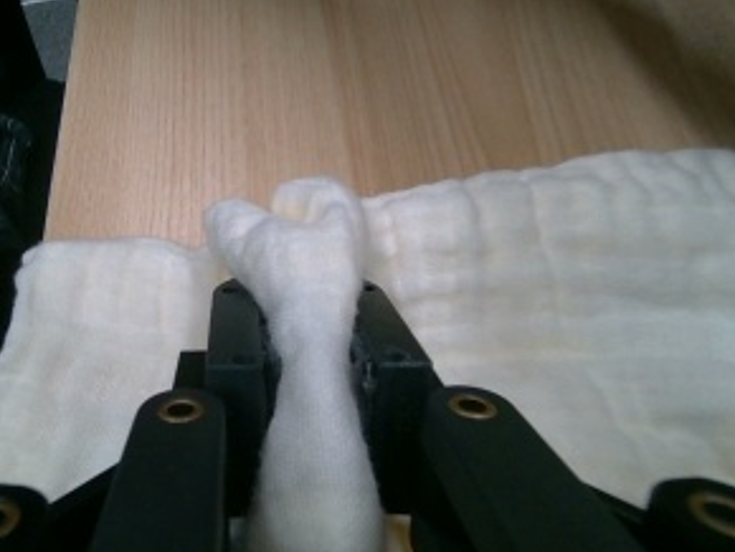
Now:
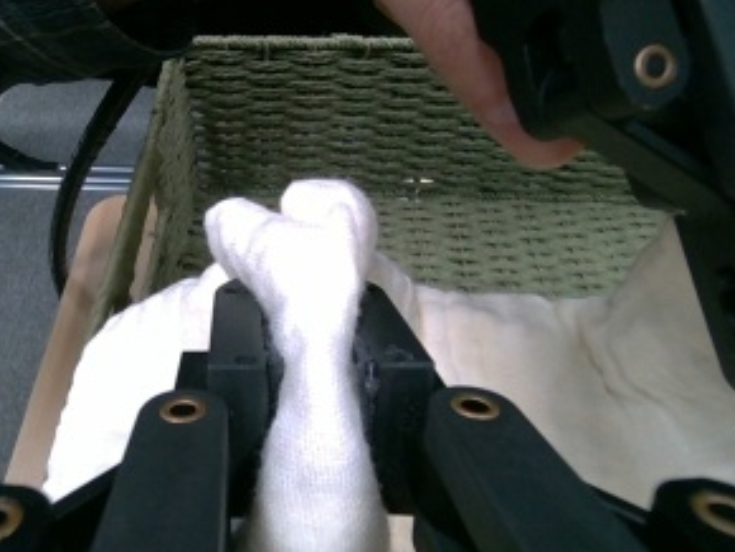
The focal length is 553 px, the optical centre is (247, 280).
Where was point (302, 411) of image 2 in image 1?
moved
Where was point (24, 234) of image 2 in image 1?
[45, 44]
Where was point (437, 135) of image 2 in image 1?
out of view
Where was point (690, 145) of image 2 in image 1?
moved
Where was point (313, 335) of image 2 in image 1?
moved
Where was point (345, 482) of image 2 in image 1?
moved
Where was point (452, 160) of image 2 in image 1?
out of view
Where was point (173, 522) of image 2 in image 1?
on the gripper
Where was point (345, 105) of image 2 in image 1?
out of view
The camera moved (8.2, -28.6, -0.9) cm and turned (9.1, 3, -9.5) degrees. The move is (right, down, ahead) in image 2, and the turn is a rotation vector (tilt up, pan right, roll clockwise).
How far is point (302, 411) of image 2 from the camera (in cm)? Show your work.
In image 1: it moved, so can't triangulate
Depth ≈ 7.8 cm
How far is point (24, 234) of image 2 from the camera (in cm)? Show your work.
In image 1: (45, 44)
Lens distortion: small
Without the rotation = (45, 44) rotated by (-9.1, -3, 9.5) degrees = (58, 108)
Parallax in y = 108 − 234 = -126 px
Pixels from centre = 108 − 280 = -172 px
Depth = (focal length × move down − pixels from centre × move ahead) ÷ parallax = (553 × (-28.6) − (-172) × (-0.9)) ÷ (-126) = (-15815.8 − 154.8) ÷ (-126) = -15970.6 ÷ (-126) = 126.8 cm
